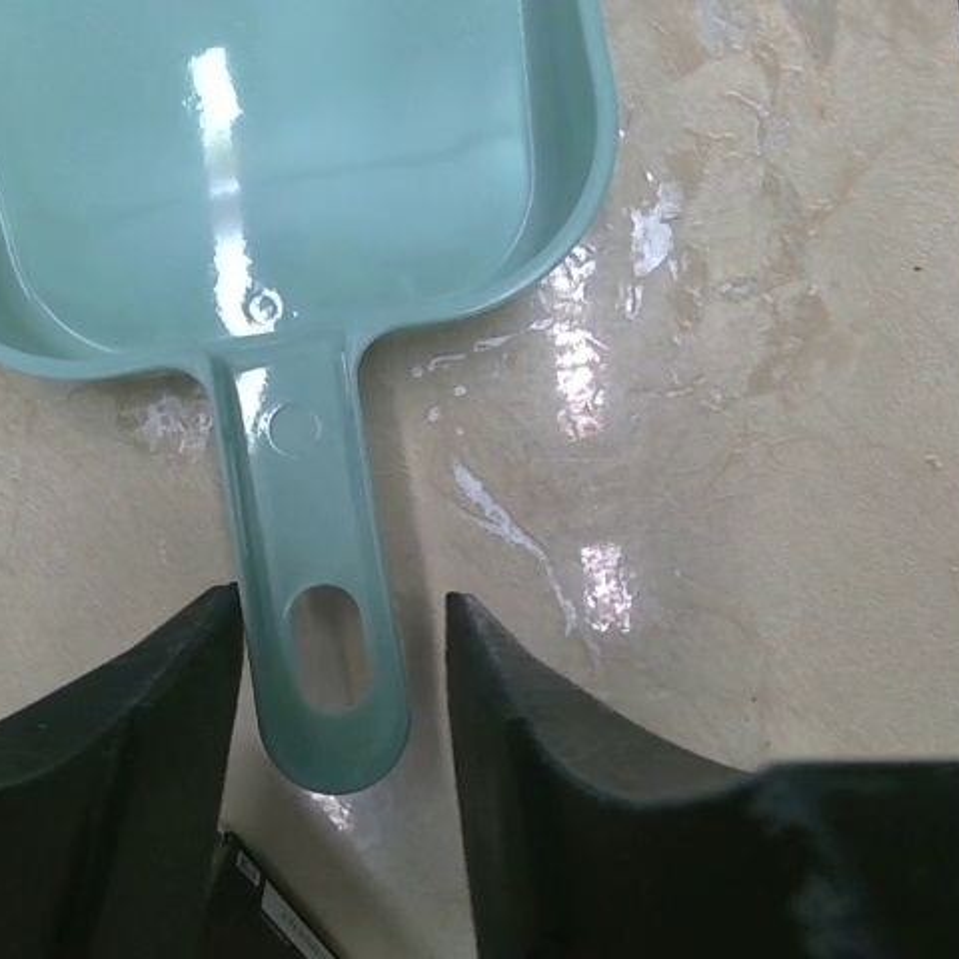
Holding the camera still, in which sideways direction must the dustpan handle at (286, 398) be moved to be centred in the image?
right

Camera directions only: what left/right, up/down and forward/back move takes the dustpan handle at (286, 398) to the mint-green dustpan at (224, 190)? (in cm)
1.7 cm to the left, 4.9 cm up, 2.7 cm forward

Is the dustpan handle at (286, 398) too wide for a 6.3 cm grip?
no

